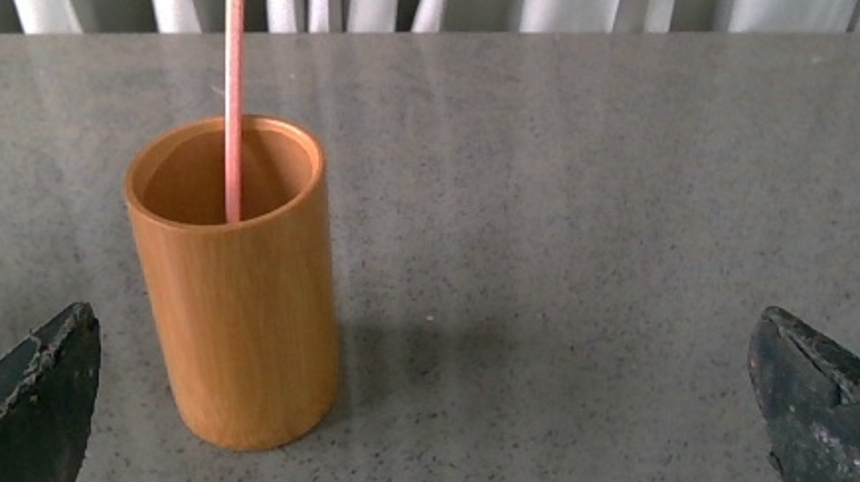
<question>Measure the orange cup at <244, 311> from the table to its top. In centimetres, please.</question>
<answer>approximately 13.0 centimeters</answer>
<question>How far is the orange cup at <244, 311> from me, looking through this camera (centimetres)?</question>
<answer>approximately 30.7 centimeters</answer>
